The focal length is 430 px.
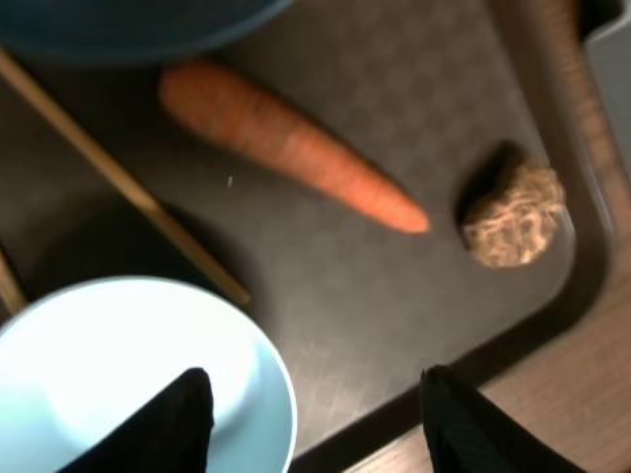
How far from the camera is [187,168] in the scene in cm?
19.3

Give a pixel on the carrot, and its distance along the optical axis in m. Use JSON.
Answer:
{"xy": [287, 145], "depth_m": 0.176}

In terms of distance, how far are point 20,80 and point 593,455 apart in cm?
36.6

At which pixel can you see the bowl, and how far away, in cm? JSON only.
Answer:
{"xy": [91, 381], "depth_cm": 18.9}

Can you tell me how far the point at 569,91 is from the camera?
0.22 meters

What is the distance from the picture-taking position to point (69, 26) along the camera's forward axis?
0.510 ft

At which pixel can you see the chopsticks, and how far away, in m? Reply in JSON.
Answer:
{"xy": [104, 171], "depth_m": 0.186}

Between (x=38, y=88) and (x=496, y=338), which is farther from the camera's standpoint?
(x=496, y=338)

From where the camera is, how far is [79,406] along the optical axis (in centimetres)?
18.9

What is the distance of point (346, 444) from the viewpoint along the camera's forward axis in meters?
0.22

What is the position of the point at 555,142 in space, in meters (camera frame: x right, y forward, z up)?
(0.124, 0.219, 0.049)

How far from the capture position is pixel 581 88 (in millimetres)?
226

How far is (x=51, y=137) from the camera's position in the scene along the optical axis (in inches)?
7.14

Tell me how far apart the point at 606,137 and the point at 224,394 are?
0.24 meters

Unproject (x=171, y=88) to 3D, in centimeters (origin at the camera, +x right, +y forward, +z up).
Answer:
(-5.6, 16.7, 5.8)

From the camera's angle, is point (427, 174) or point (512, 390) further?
point (512, 390)

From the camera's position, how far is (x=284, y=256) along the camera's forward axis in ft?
0.68

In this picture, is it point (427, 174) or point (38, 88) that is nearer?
point (38, 88)

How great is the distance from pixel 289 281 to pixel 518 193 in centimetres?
11.6

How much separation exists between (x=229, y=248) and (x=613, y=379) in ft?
0.80
